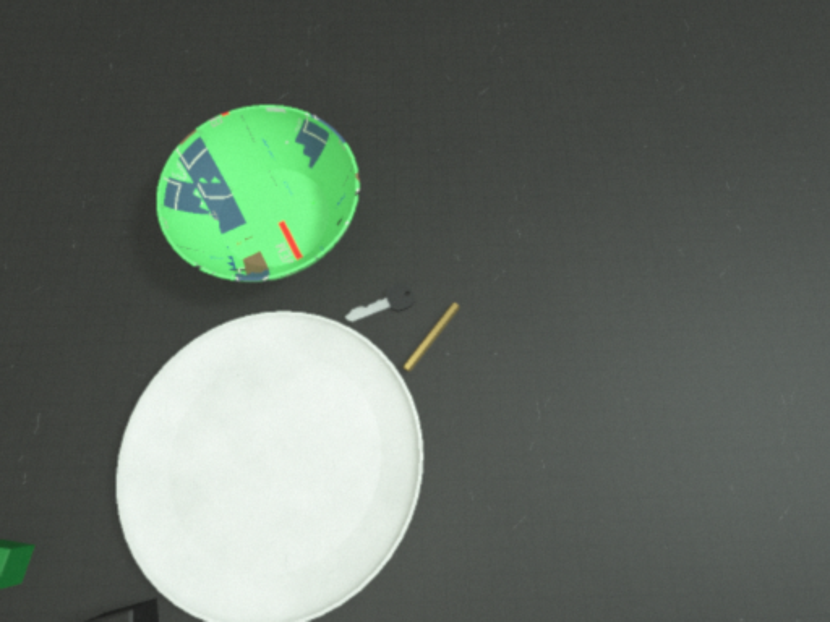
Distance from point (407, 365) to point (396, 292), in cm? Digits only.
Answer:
5.6
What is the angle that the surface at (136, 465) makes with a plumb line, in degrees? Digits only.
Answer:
66
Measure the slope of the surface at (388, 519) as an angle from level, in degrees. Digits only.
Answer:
21
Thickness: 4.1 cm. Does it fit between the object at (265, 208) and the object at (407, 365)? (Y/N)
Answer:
Y
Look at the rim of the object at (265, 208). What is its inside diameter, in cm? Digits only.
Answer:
13.4
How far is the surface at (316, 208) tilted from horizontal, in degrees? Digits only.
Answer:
0
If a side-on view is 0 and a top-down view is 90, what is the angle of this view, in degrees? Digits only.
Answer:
72
